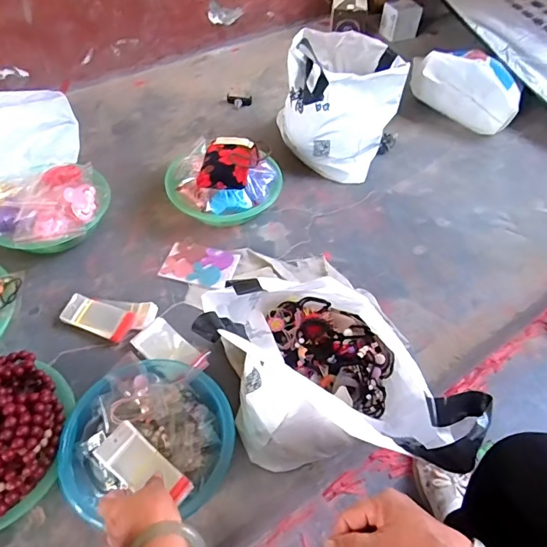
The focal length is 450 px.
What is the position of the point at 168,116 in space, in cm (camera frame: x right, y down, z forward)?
(-28.7, -42.9, 123.2)

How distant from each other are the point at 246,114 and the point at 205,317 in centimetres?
86.9

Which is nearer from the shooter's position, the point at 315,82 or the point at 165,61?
the point at 315,82

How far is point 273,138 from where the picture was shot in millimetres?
1166

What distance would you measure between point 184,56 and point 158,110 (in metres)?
0.307

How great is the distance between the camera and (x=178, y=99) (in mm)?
1309

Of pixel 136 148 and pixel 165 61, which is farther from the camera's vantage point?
pixel 165 61

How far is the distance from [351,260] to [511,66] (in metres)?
0.856

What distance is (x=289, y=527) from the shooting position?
0.784 m

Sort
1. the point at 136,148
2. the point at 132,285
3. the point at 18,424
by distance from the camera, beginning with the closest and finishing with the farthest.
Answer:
the point at 18,424
the point at 132,285
the point at 136,148

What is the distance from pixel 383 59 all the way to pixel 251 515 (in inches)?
42.15

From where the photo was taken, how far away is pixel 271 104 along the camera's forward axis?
1299mm

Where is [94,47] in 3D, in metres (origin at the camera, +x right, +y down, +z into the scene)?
(-0.502, -0.634, 1.261)

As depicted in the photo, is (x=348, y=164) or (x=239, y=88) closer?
(x=348, y=164)

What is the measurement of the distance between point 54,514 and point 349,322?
1.632 ft

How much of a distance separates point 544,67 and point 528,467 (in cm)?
131.4

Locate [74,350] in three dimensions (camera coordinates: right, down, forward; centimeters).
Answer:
(-33.6, 13.1, 76.3)

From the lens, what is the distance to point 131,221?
3.166ft

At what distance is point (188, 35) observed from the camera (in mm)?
1408

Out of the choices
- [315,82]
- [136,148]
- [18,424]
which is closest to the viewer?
[18,424]

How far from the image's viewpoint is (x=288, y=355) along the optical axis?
683 mm

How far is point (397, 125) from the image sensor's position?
1215 millimetres

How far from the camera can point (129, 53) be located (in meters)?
1.328
